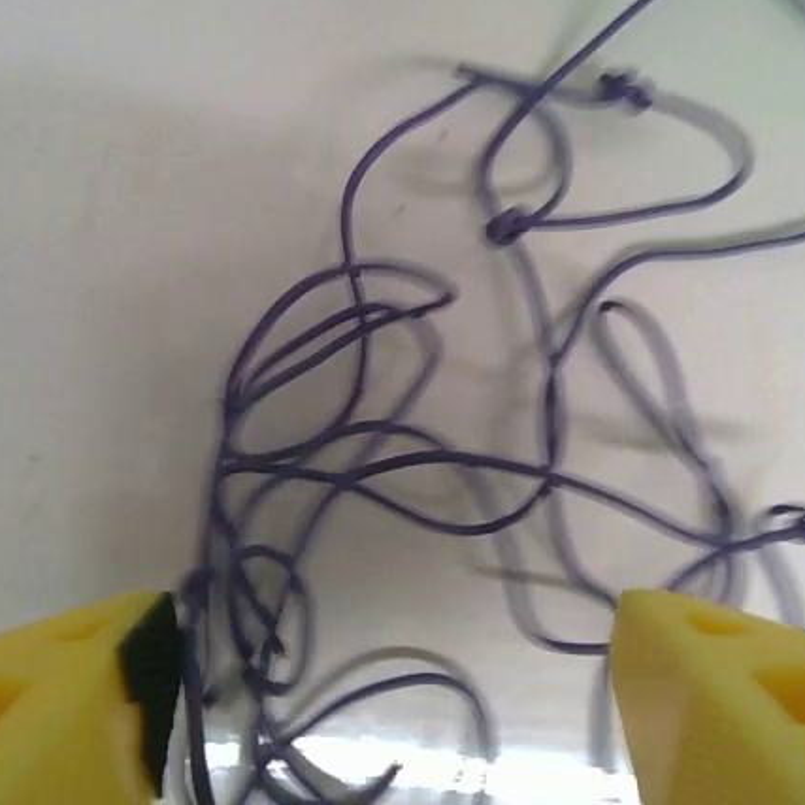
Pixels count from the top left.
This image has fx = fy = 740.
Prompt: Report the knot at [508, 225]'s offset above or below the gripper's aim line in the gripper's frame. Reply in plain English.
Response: You'd move 33 millimetres up.

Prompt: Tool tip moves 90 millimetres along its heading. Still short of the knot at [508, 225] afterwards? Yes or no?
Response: No.

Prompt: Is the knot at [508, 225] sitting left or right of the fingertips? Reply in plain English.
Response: Pretty sure it's right.

